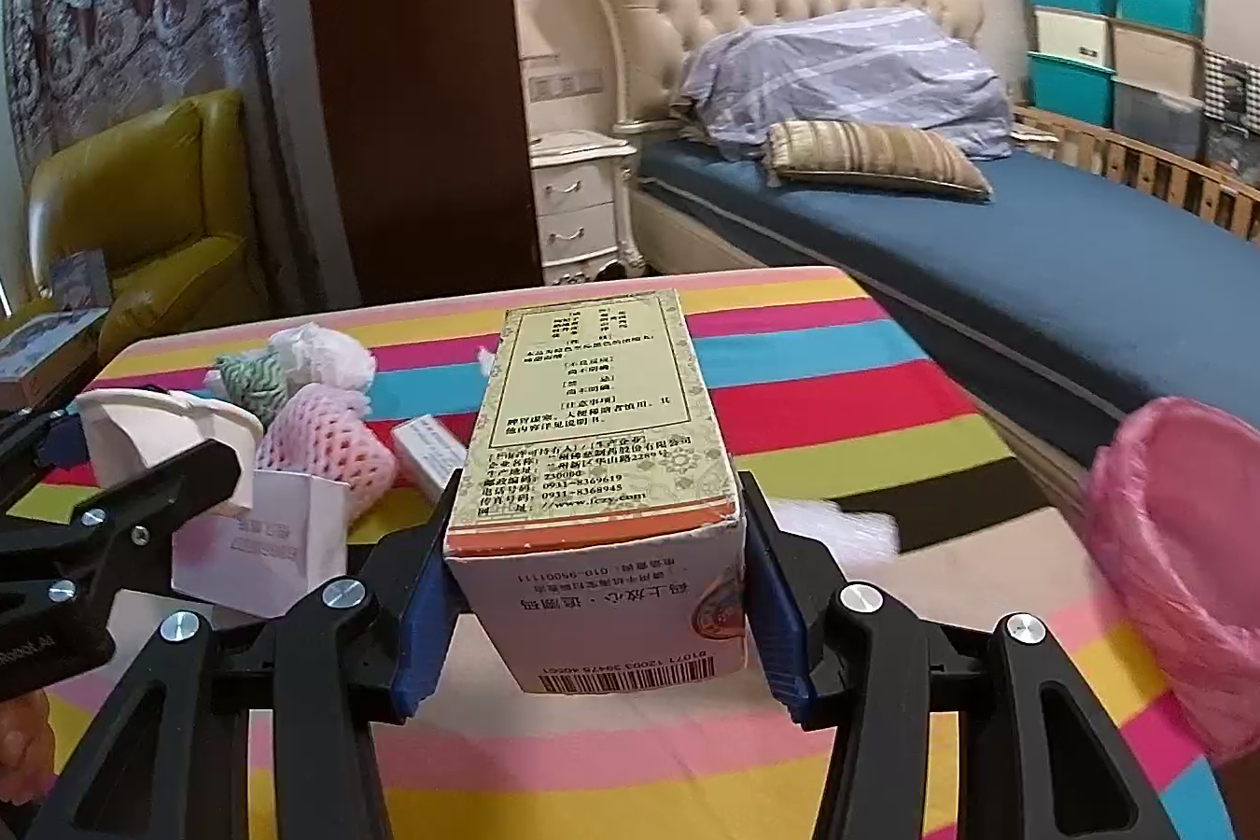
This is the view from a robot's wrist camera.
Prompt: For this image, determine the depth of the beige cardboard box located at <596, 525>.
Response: around 9.2 cm

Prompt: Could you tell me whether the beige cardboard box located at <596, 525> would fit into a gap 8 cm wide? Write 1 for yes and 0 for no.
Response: 1

